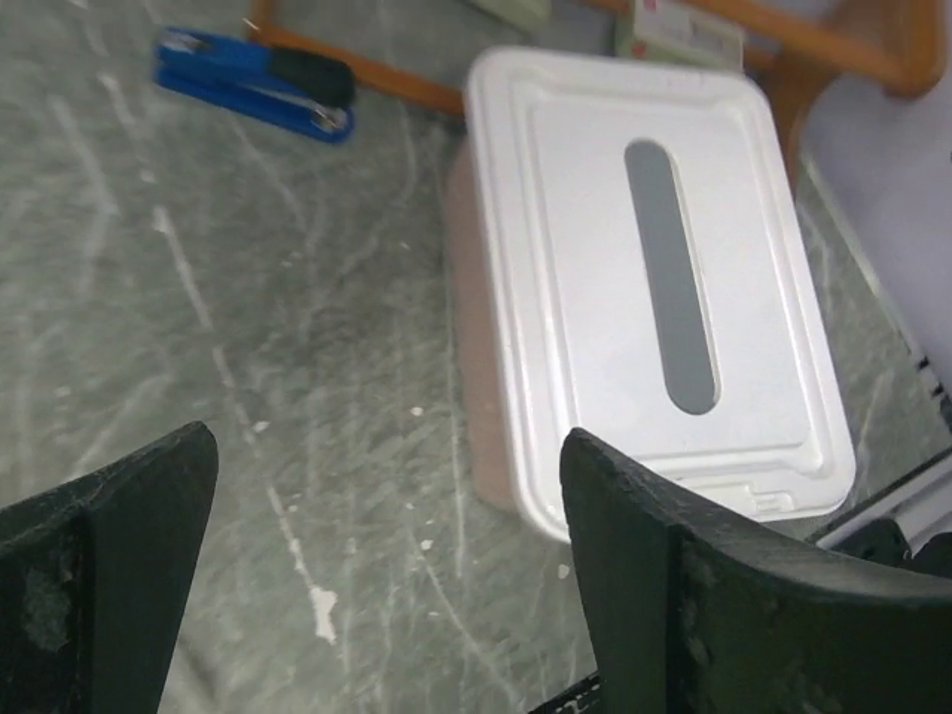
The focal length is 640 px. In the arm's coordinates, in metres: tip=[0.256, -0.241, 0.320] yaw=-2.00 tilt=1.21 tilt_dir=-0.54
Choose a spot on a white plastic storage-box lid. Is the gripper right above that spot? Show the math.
White plastic storage-box lid: at (662, 338)
Spot straight below the gripper: (283, 517)
Error right in the picture ≈ 0.190 m
Error up in the picture ≈ 0.092 m
Picture right, in the arm's axes = (cos(yaw), sin(yaw)) = (cos(-2.00), sin(-2.00)) = (-0.416, -0.909)
Picture up, in the arm's axes = (-sin(yaw), cos(yaw)) = (0.909, -0.416)
Move = error right × picture right + error up × picture up = 0.190 × (-0.416, -0.909) + 0.092 × (0.909, -0.416) = (0.005, -0.211) m
New position = tip + move = (0.256, -0.241) + (0.005, -0.211) = (0.261, -0.452) m
Length of the move = √(0.005² + (-0.211)²) = 0.211 m
Lined up (within 0.02 m)? 0.211 ≥ 0.02, so no
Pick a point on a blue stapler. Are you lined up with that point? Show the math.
Blue stapler: at (286, 85)
Spot straight below the gripper: (283, 517)
Error right in the picture ≈ -0.022 m
Error up in the picture ≈ 0.297 m
Picture right, in the arm's axes = (cos(yaw), sin(yaw)) = (cos(-2.00), sin(-2.00)) = (-0.416, -0.909)
Picture up, in the arm's axes = (-sin(yaw), cos(yaw)) = (0.909, -0.416)
Move = error right × picture right + error up × picture up = -0.022 × (-0.416, -0.909) + 0.297 × (0.909, -0.416) = (0.279, -0.104) m
New position = tip + move = (0.256, -0.241) + (0.279, -0.104) = (0.535, -0.345) m
Length of the move = √(0.279² + (-0.104)²) = 0.298 m
Lined up (within 0.02 m)? 0.298 ≥ 0.02, so no
